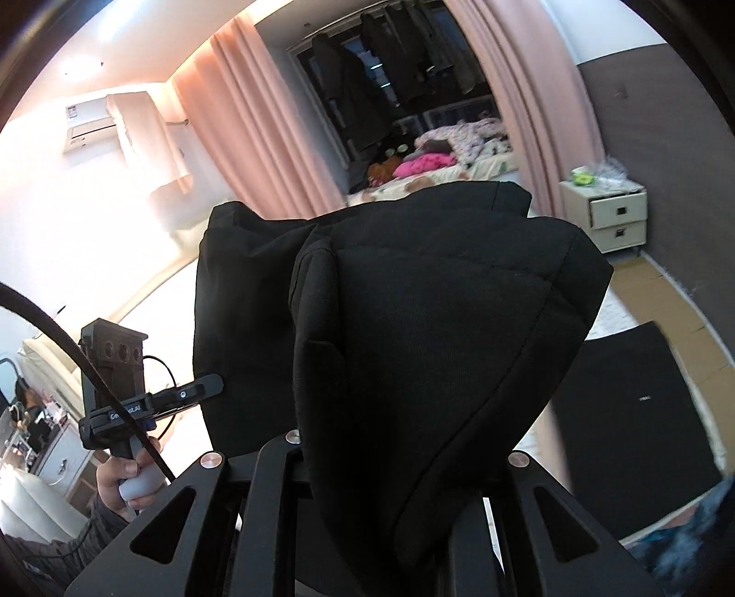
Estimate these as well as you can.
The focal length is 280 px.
[request] Range to point (455, 461)?
[reply] 0.06 meters
[request] Range to point (517, 392)?
[reply] 0.07 meters
[request] Range to point (151, 325)?
[reply] 1.34 meters
[request] Range to point (546, 326)?
[reply] 0.07 meters
[request] Range to point (165, 324)?
[reply] 1.42 meters
[request] Range to point (148, 276)?
[reply] 1.43 meters
[request] Depth estimate for point (381, 194), please.
[reply] 1.86 meters
